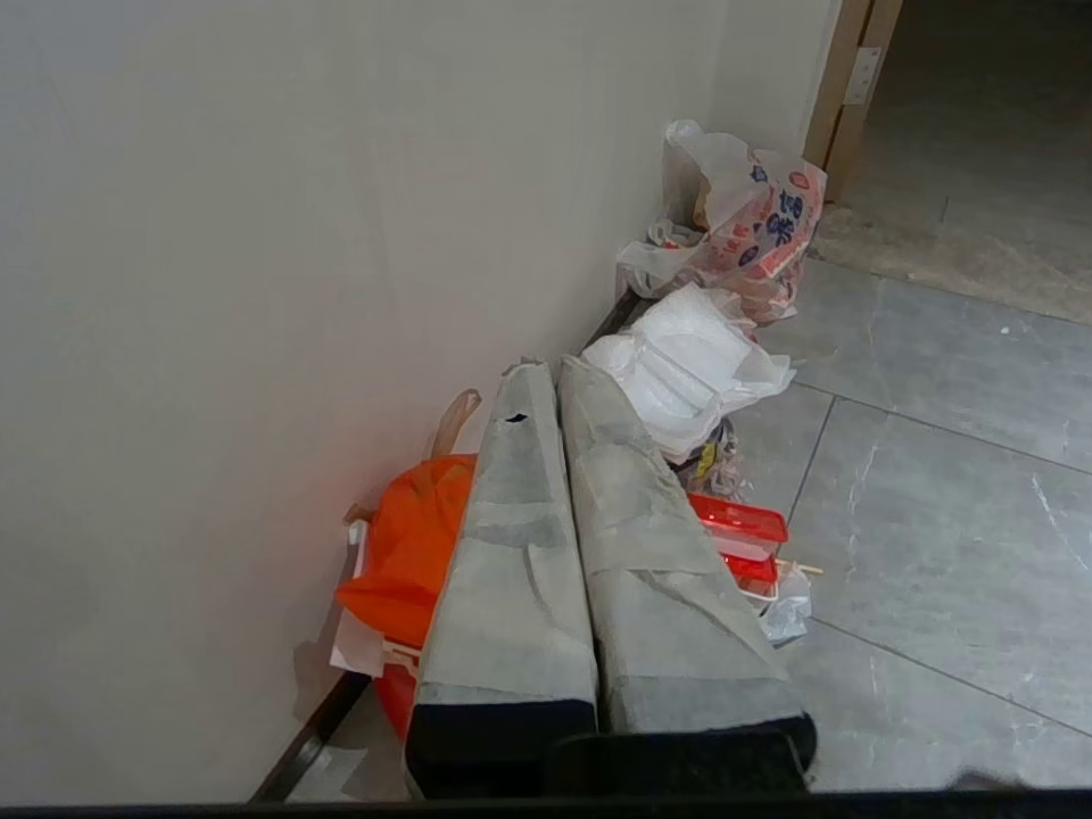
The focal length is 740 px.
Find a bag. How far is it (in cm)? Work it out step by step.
Pixel: (763, 185)
Endpoints: (663, 207), (803, 255)
Size in pixels = sqrt((803 - 663)^2 + (255 - 207)^2) = 148 px
Actual size ≈ 24.8 cm
Distance = focal length * actual size / size in pixels = 740 * 24.8 / 148 = 124.0 cm
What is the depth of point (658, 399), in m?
1.000
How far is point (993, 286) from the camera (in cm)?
134.2
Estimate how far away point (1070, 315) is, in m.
1.269
